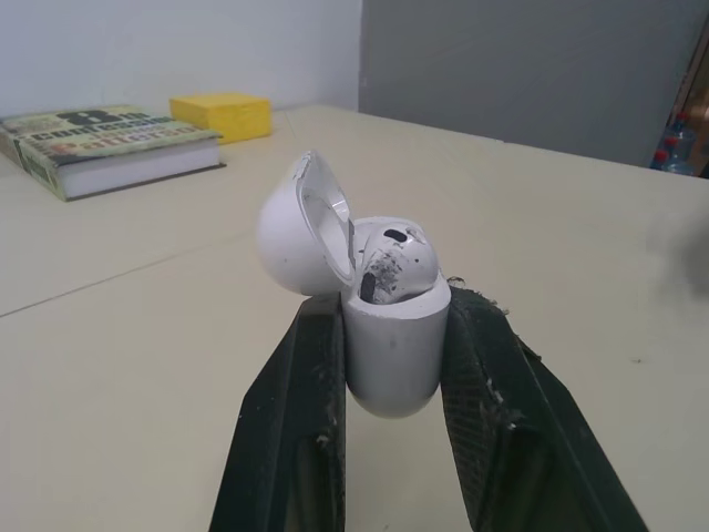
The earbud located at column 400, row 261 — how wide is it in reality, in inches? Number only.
0.5
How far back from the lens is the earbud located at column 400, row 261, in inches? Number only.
3.0
